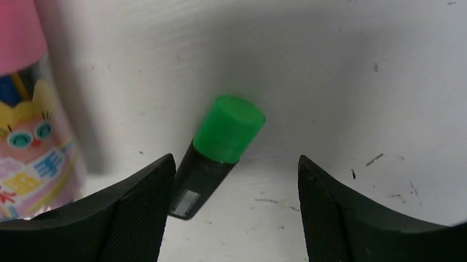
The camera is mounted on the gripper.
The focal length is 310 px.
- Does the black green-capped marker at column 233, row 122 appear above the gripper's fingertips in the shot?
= yes
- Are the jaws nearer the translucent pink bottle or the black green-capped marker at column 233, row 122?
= black green-capped marker
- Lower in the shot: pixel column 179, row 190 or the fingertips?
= pixel column 179, row 190
